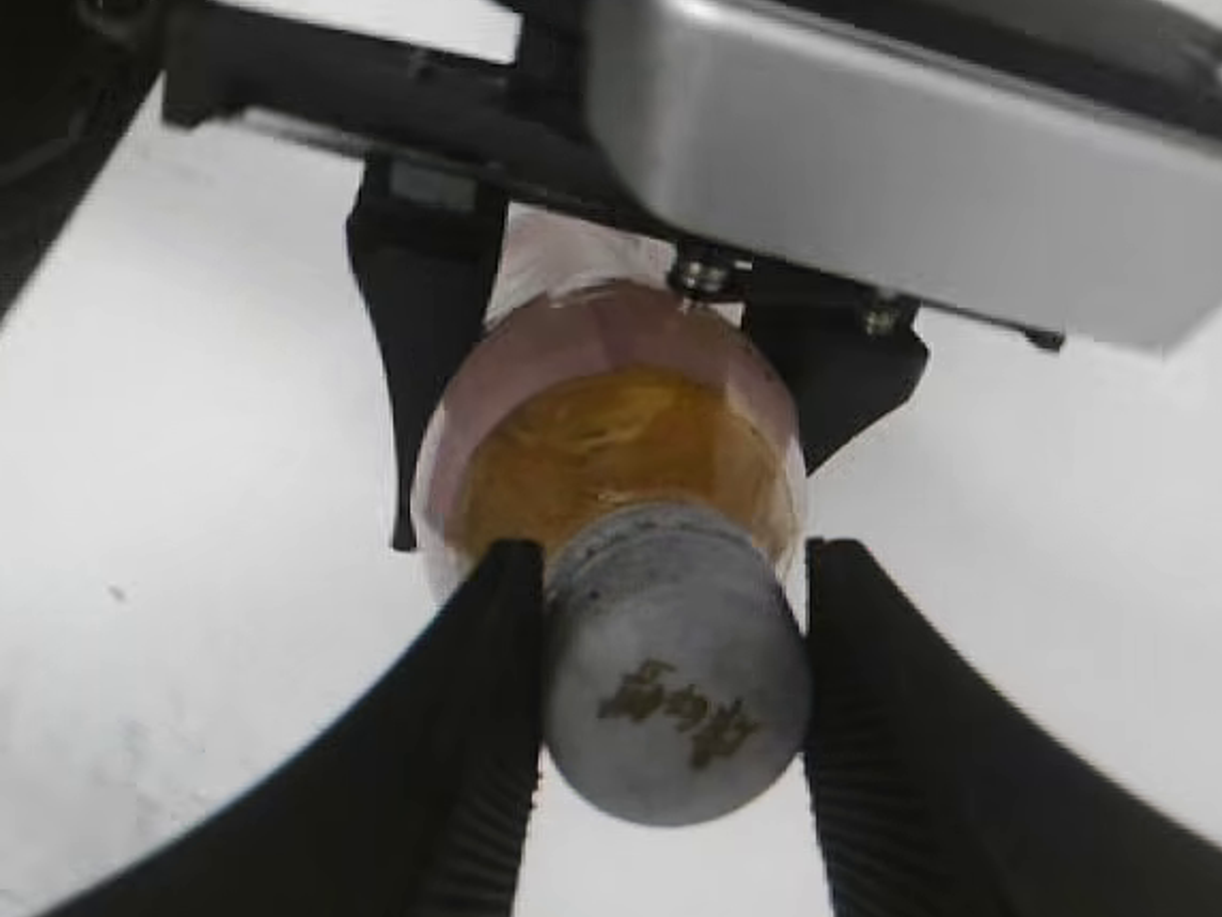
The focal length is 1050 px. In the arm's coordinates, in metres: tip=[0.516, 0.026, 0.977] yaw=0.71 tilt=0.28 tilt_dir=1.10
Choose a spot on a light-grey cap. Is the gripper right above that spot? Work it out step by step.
Light-grey cap: at (674, 691)
Spot straight below the gripper: (678, 624)
Error right in the picture ≈ -0.004 m
Error up in the picture ≈ 0.003 m
Picture right, in the arm's axes = (cos(yaw), sin(yaw)) = (cos(0.71), sin(0.71)) = (0.758, 0.652)
Picture up, in the arm's axes = (-sin(yaw), cos(yaw)) = (-0.652, 0.758)
Move = error right × picture right + error up × picture up = -0.004 × (0.758, 0.652) + 0.003 × (-0.652, 0.758) = (-0.005, 0.000) m
Goal = tip + move = (0.516, 0.026) + (-0.005, 0.000) = (0.511, 0.026) m
Distance to move = √((-0.005)² + 0.000²) = 0.005 m
Lined up (within 0.02 m)? 0.005 < 0.02, so yes
